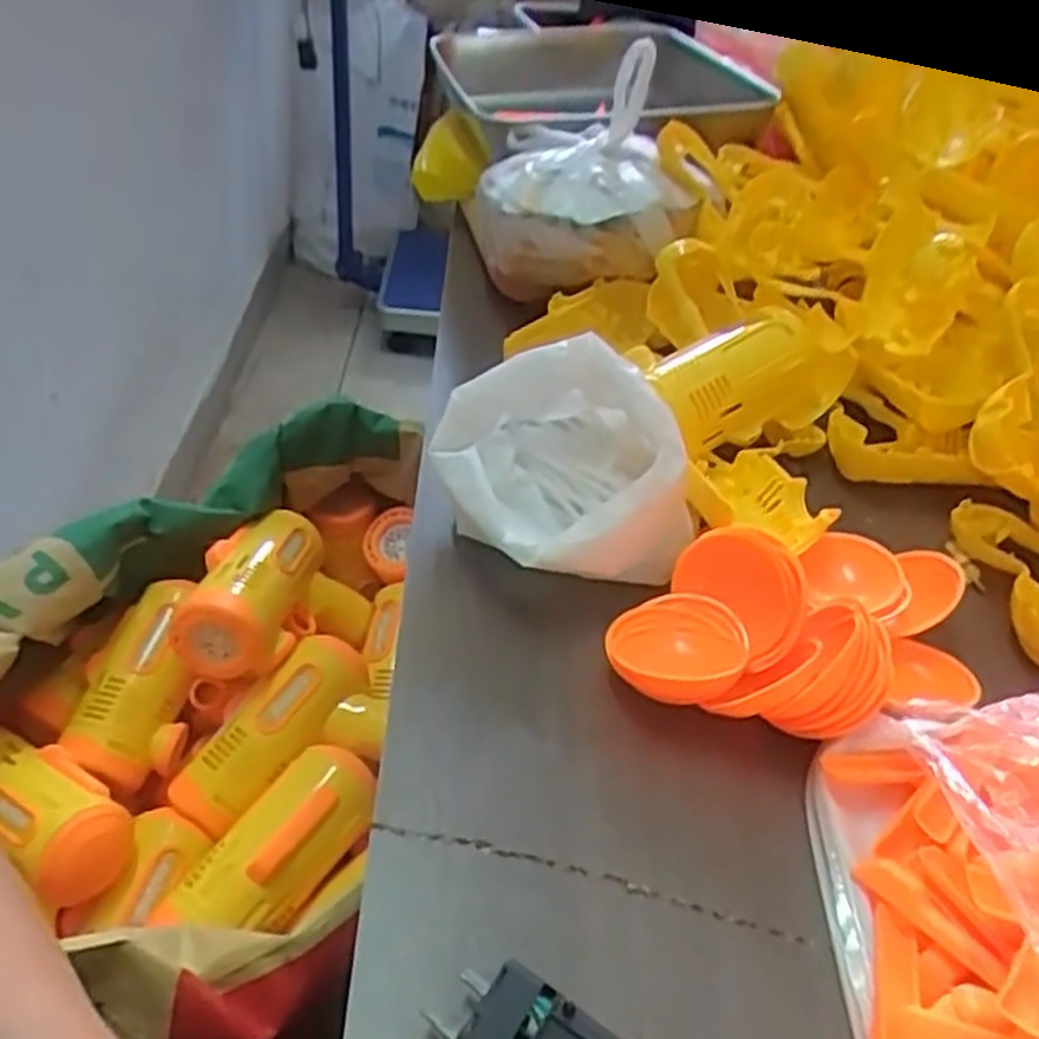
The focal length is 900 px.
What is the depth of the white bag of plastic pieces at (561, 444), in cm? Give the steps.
Opposite edges: (429, 458), (687, 458)
Actual size ~ 12.5 cm
Apparent size = 687 - 429 = 258 px
Depth = focal length * actual size / apparent size = 900 * 12.5 / 258 = 43.6 cm
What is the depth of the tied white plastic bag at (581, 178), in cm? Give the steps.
Opposite edges: (463, 212), (656, 52)
Actual size ~ 17.0 cm
Apparent size = sqrt((656 - 463)**2 + (212 - 52)**2) = 251 px
Depth = focal length * actual size / apparent size = 900 * 17.0 / 251 = 61.0 cm
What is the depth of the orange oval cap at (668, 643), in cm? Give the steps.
Opposite edges: (604, 649), (750, 649)
Actual size ~ 6.3 cm
Apparent size = 750 - 604 = 146 px
Depth = focal length * actual size / apparent size = 900 * 6.3 / 146 = 38.8 cm
